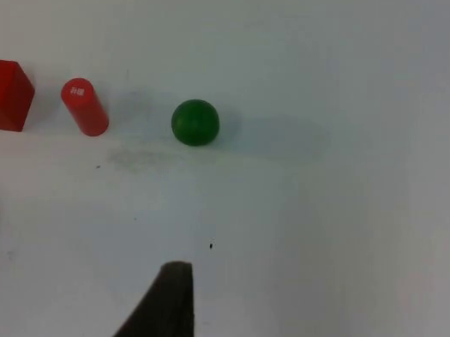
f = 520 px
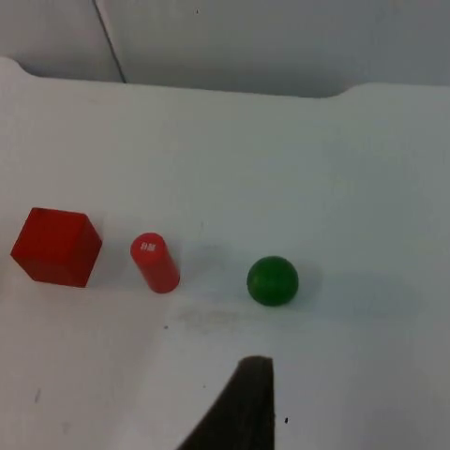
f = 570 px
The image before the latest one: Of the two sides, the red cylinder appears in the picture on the left.
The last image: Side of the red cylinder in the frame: left.
